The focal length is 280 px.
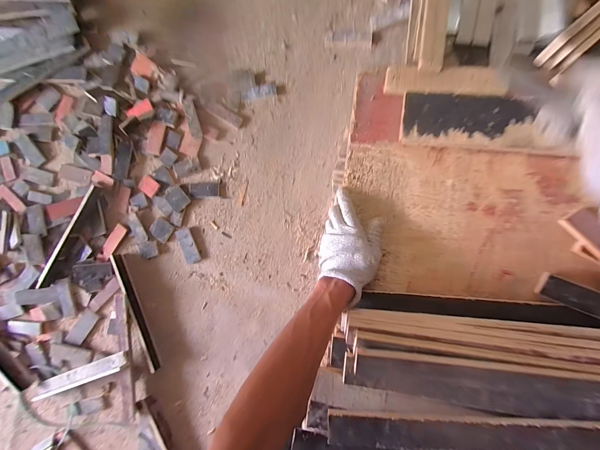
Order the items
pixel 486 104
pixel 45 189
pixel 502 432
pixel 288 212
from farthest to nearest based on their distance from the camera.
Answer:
pixel 45 189
pixel 288 212
pixel 486 104
pixel 502 432

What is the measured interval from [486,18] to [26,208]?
1.96 m

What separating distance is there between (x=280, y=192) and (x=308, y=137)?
0.26 meters

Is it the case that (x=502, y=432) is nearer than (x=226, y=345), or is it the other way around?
(x=502, y=432)

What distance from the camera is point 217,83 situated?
1.24 m

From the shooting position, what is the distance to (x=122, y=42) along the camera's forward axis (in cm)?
125.0

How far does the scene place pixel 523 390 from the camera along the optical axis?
41.1 cm

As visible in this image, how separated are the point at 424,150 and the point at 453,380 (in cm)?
37.2

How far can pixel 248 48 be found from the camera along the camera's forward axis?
1226 mm

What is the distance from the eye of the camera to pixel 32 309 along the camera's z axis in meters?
1.26

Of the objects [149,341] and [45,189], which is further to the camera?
[45,189]

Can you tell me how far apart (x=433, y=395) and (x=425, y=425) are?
4.5cm

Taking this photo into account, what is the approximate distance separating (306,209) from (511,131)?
81.3 cm

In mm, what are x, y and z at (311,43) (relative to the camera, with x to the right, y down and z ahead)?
(50, -779, 1193)

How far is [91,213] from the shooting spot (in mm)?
1254

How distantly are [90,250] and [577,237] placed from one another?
170.1 centimetres

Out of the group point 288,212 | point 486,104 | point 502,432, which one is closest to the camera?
point 502,432

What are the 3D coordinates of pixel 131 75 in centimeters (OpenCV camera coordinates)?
(-76.4, -67.6, 125.9)

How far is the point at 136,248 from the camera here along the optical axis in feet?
4.19

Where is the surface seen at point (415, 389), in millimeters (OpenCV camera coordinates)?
(181, 257, 434)

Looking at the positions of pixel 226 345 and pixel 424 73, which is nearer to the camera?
pixel 424 73

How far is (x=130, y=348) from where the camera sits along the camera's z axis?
120.0 cm

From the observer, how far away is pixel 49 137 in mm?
1341
